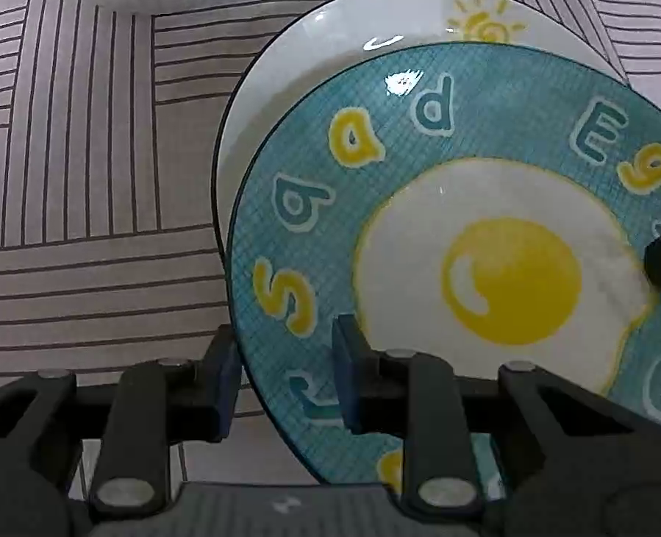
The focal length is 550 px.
1. Can you see whether the surface at (421, 56) or the surface at (302, 351) is farther from the camera?
surface at (421, 56)
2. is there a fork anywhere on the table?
No, there's no fork in view.
3. Can you tell how far the sun drawing at (489, 30) is from the camera in centimeters? No need to be exact.
23
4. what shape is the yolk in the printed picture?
The yolk is round.
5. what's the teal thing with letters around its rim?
It's a plate with a fried egg printed on it.
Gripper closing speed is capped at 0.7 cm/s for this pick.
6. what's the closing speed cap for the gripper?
0.7 cm/s
